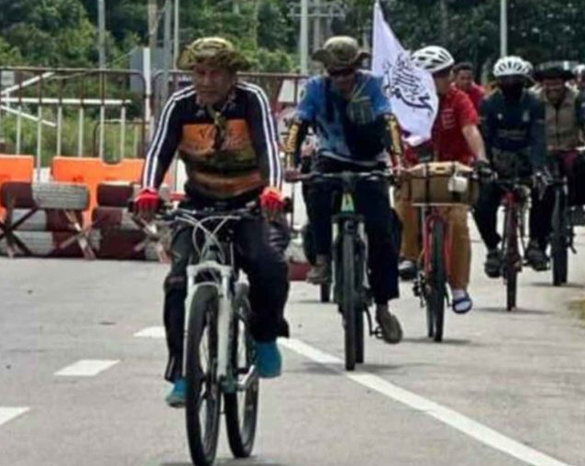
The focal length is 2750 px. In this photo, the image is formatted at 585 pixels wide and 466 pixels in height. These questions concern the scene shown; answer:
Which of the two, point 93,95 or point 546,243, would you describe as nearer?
point 546,243

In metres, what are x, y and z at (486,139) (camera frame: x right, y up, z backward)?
(1.41, 0.68, -19.98)

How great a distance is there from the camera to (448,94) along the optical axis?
710 inches

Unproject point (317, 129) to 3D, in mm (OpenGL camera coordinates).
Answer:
(140, 576, -15257)

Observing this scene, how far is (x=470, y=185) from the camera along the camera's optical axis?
16.8 metres

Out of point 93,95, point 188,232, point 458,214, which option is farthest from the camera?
point 93,95

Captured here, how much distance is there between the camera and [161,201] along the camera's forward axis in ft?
36.1

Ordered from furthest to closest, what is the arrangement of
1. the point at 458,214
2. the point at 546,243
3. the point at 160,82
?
the point at 160,82 → the point at 546,243 → the point at 458,214

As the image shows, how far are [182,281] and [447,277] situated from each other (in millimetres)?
6568

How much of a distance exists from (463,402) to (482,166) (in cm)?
409

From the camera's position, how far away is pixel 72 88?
2344 inches

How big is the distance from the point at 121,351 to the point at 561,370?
256 cm

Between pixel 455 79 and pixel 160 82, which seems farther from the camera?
pixel 160 82

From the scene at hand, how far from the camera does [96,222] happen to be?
1028 inches

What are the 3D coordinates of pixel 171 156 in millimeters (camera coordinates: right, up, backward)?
(-498, 315, -11242)

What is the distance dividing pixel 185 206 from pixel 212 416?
1.08 meters

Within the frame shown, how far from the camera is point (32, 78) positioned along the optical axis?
37252mm

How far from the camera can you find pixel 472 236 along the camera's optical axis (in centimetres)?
2994

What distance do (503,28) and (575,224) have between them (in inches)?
1906

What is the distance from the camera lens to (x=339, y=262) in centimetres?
1490

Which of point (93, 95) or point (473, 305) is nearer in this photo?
point (473, 305)

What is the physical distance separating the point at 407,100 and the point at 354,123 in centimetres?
292

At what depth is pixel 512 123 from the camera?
19982 mm
